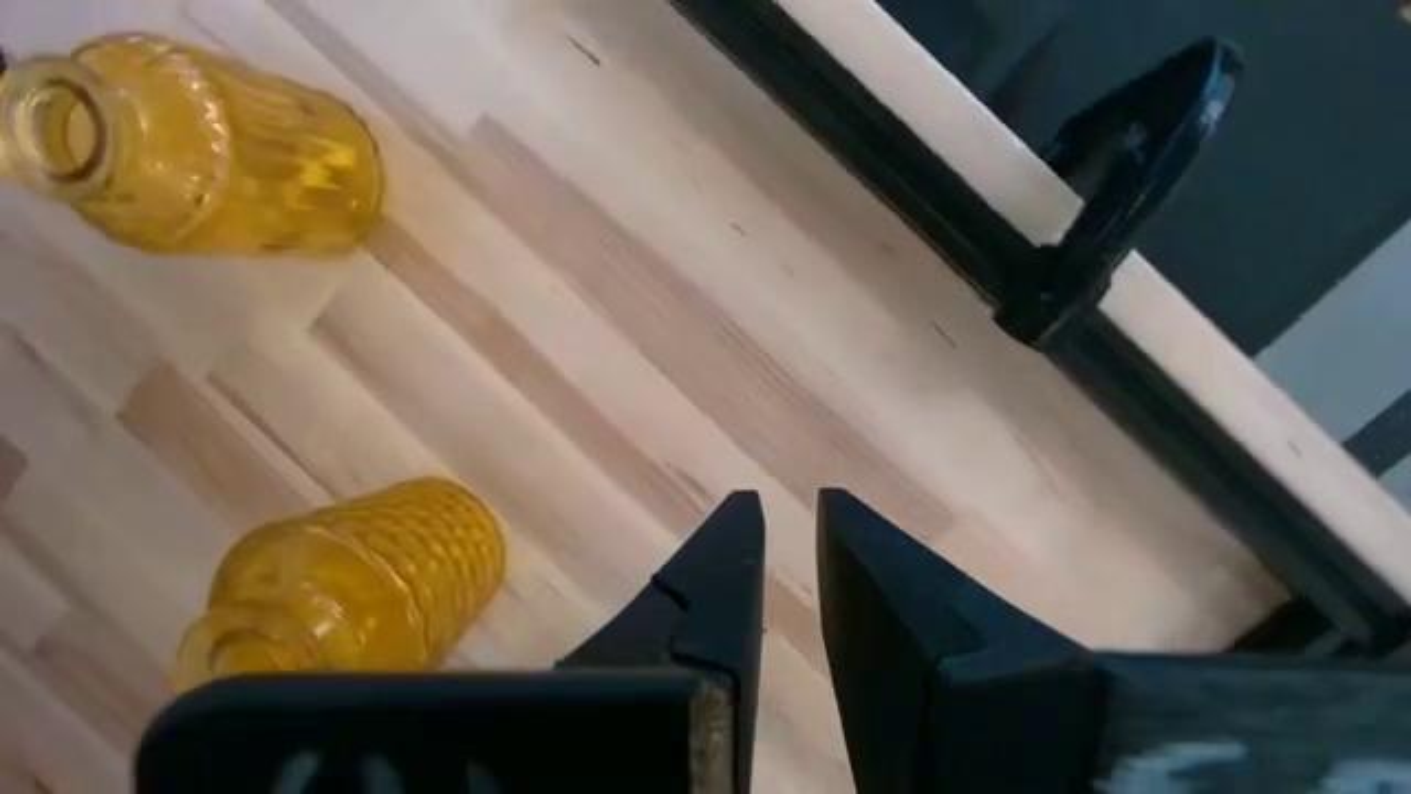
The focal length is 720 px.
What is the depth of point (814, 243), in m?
0.25
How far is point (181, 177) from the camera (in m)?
0.19
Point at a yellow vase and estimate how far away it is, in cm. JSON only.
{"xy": [208, 157], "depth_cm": 19.3}
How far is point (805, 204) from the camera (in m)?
0.25
